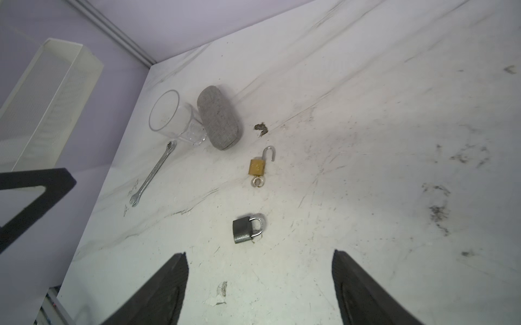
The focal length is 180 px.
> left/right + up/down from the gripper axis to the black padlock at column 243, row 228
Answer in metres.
0.019 metres to the left, 0.124 metres down
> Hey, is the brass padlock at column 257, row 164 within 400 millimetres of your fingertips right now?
yes
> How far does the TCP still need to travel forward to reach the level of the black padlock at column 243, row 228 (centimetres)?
about 13.7 centimetres
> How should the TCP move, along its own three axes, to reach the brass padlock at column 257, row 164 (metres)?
0.004 metres to the right, 0.057 metres down, 0.201 metres forward
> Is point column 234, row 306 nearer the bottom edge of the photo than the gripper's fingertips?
yes
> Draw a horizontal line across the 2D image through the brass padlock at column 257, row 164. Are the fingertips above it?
no
